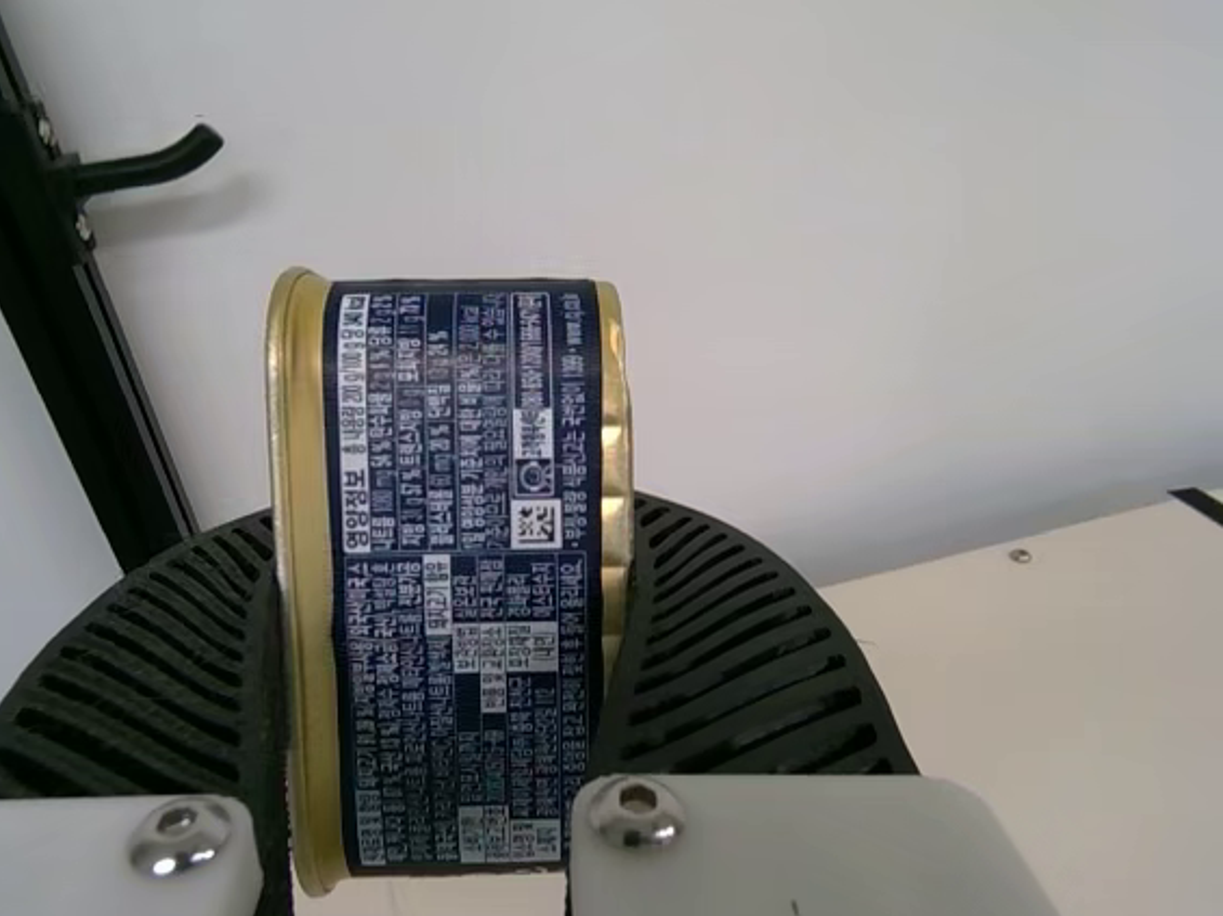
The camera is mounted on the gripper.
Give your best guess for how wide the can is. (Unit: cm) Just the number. 4.4
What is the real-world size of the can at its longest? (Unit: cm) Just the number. 7.8
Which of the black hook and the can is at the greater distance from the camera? black hook
